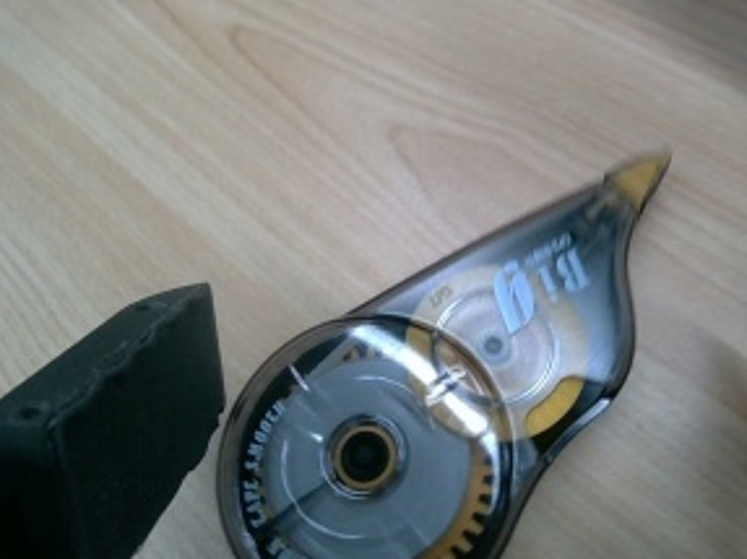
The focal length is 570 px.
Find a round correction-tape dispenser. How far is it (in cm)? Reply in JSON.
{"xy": [409, 414], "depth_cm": 9.0}
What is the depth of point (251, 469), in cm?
8.8
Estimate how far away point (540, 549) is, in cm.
9.4
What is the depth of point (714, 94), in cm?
12.7
